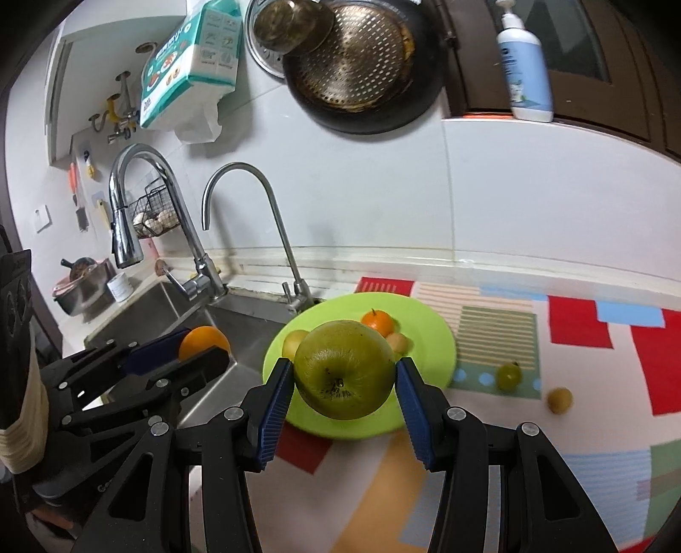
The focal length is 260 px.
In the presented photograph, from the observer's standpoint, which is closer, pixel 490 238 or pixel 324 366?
pixel 324 366

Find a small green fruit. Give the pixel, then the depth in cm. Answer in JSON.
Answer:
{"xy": [510, 375], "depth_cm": 20.6}

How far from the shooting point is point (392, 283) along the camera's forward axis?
393 mm

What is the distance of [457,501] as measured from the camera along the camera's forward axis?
0.129 feet

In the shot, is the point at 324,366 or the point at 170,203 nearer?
the point at 324,366

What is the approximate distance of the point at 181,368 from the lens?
0.379ft

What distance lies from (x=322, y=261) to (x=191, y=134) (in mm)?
375

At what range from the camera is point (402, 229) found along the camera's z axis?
0.374m

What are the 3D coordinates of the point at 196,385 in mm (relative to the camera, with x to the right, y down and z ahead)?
(-79, 49, 117)

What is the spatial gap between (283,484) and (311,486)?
0.026 m

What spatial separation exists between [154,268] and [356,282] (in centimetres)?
88.7

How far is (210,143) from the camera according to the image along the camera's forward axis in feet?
1.417

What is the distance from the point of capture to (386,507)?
152mm

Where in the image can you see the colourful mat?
[596, 340]

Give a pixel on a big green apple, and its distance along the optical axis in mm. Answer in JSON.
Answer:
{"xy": [345, 368], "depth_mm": 100}

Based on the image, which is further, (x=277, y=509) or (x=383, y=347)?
(x=277, y=509)

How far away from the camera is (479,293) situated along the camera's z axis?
1.093 feet

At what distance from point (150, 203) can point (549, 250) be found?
3.390 feet

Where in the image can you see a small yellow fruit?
(560, 400)

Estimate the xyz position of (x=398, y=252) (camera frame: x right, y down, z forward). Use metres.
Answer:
(0.083, -0.063, 0.398)

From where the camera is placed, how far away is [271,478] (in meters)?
0.187
